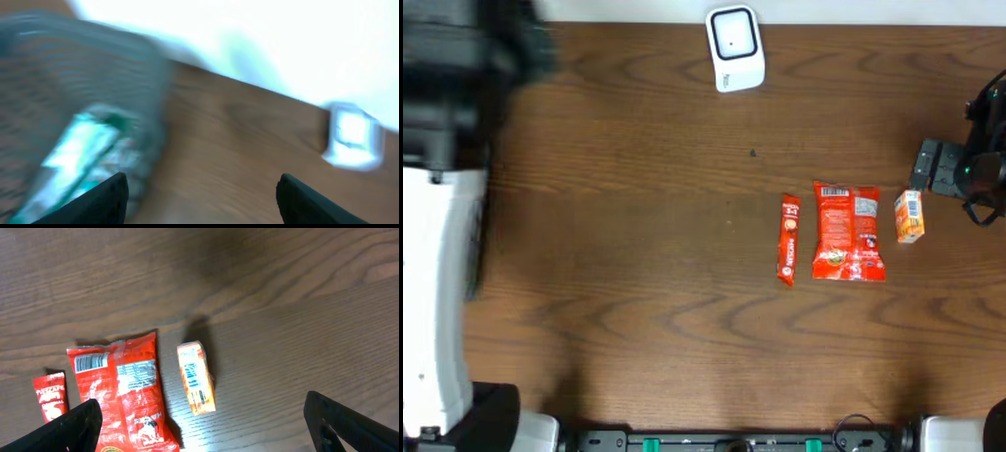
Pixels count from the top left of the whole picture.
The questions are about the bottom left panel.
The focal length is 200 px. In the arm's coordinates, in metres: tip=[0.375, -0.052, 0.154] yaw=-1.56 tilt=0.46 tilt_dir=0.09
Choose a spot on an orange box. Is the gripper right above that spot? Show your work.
Orange box: pixel (197, 386)
Going straight down, the gripper lands at: (202, 376)
Gap right in the picture ≈ -0.004 m
Gap up in the picture ≈ -0.010 m
Picture right, in the arm's axes = (cos(yaw), sin(yaw)) = (cos(-1.56), sin(-1.56)) = (0.011, -1.000)
Picture up, in the arm's axes = (-sin(yaw), cos(yaw)) = (1.000, 0.011)
Move = gap right × picture right + gap up × picture up = -0.004 × (0.011, -1.000) + (-0.010) × (1.000, 0.011) = (-0.010, 0.004) m
New position = tip + move = (0.375, -0.052) + (-0.010, 0.004) = (0.365, -0.048) m
Length of the move = √((-0.010)² + 0.004²) = 0.011 m
Lined up (within 0.02 m)? 0.011 < 0.02, so yes
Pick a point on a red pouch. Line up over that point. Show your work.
Red pouch: pixel (122, 392)
Going straight down, the gripper lands at: (202, 376)
Gap right in the picture ≈ -0.092 m
Gap up in the picture ≈ -0.024 m
Picture right, in the arm's axes = (cos(yaw), sin(yaw)) = (cos(-1.56), sin(-1.56)) = (0.011, -1.000)
Picture up, in the arm's axes = (-sin(yaw), cos(yaw)) = (1.000, 0.011)
Move = gap right × picture right + gap up × picture up = -0.092 × (0.011, -1.000) + (-0.024) × (1.000, 0.011) = (-0.025, 0.092) m
New position = tip + move = (0.375, -0.052) + (-0.025, 0.092) = (0.350, 0.040) m
Length of the move = √((-0.025)² + 0.092²) = 0.095 m
Lined up before the move (within 0.02 m)? 0.095 ≥ 0.02, so no
